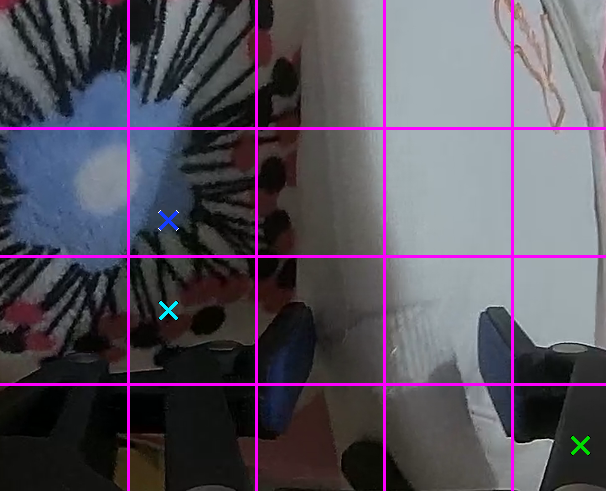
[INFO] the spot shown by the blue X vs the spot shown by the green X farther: The spot shown by the blue X
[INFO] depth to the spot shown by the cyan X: 15 centimeters
